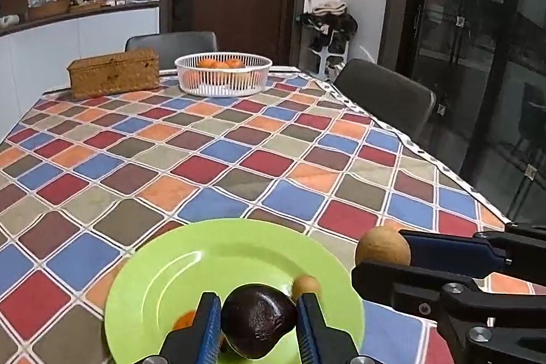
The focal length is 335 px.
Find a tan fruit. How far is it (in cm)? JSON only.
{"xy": [383, 246], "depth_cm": 14.2}
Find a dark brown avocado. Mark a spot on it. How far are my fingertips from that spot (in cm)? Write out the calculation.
Where the fingertips would meet: pixel (257, 305), depth ≈ 13.1 cm
Dark brown avocado: pixel (259, 322), depth ≈ 11.3 cm
Ahead = object depth - fingertip depth = 11.3 - 13.1 = -1.8 cm
Right of the fingertips ≈ 0.1 cm
Down from the fingertips ≈ 0.2 cm
Straight-line distance = √(ahead² + right² + down²) = √((-1.8)² + 0.1² + 0.2²) = 1.8 cm
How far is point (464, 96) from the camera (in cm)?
135.6
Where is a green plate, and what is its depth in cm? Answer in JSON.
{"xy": [164, 283], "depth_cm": 29.8}
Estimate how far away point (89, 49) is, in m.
1.526
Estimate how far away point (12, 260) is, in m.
0.309
